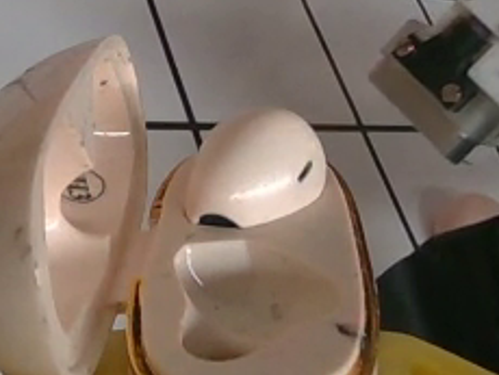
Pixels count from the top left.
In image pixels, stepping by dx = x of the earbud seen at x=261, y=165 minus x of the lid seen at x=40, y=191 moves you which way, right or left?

right

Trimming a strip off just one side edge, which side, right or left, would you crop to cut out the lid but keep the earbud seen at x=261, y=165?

left

